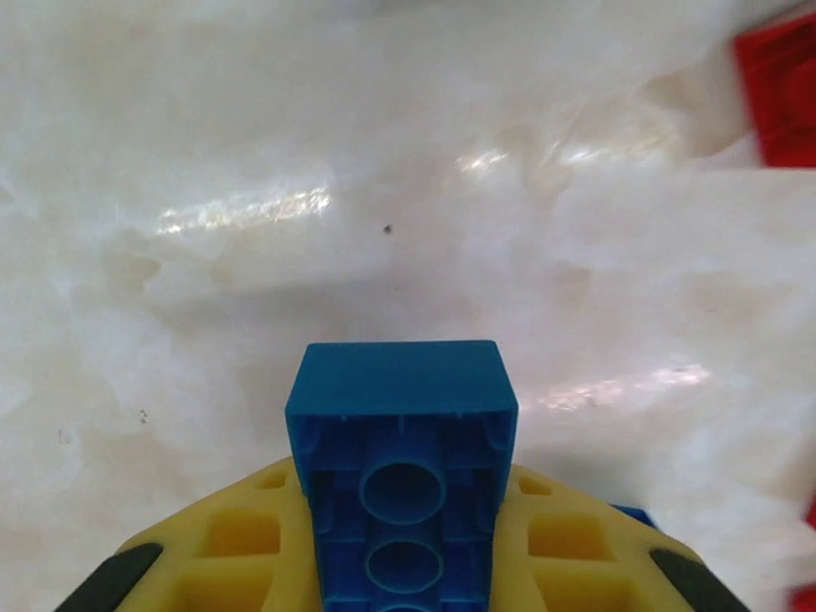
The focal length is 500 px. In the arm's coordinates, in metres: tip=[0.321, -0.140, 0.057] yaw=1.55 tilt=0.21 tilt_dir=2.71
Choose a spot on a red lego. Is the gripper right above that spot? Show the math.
Red lego: at (782, 83)
Going straight down, the gripper lands at: (403, 493)
Offset right in the image ≈ 0.082 m
Offset up in the image ≈ 0.077 m
Image right, in the arm's axes = (cos(yaw), sin(yaw)) = (cos(1.55), sin(1.55)) = (0.021, 1.000)
Image up, in the arm's axes = (-sin(yaw), cos(yaw)) = (-1.000, 0.021)
Move = offset right × image right + offset up × image up = 0.082 × (0.021, 1.000) + 0.077 × (-1.000, 0.021) = (-0.075, 0.084) m
Goal = tip + move = (0.321, -0.140) + (-0.075, 0.084) = (0.246, -0.056) m
Length of the move = √((-0.075)² + 0.084²) = 0.113 m
Lined up (within 0.02 m)? 0.113 ≥ 0.02, so no
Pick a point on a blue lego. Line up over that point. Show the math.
Blue lego: at (403, 446)
Going straight down, the gripper lands at: (403, 493)
Offset right in the image ≈ -0.002 m
Offset up in the image ≈ 0.020 m
Image right, in the arm's axes = (cos(yaw), sin(yaw)) = (cos(1.55), sin(1.55)) = (0.021, 1.000)
Image up, in the arm's axes = (-sin(yaw), cos(yaw)) = (-1.000, 0.021)
Move = offset right × image right + offset up × image up = -0.002 × (0.021, 1.000) + 0.020 × (-1.000, 0.021) = (-0.020, -0.002) m
Goal = tip + move = (0.321, -0.140) + (-0.020, -0.002) = (0.301, -0.142) m
Length of the move = √((-0.020)² + (-0.002)²) = 0.02010 m
Lined up already (within 0.02 m)? 0.02010 ≥ 0.02, so no
